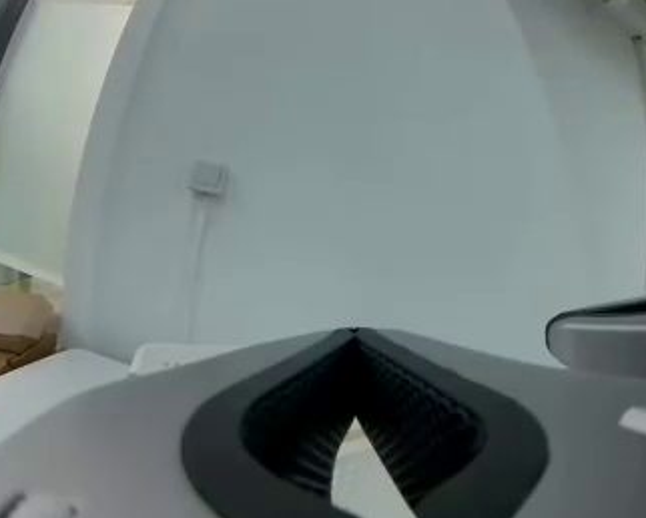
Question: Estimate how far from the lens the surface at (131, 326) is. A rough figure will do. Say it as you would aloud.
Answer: eighty-one centimetres

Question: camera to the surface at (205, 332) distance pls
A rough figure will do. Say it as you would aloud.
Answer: eighty-three centimetres

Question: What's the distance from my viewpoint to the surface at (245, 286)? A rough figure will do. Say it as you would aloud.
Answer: eighty-three centimetres

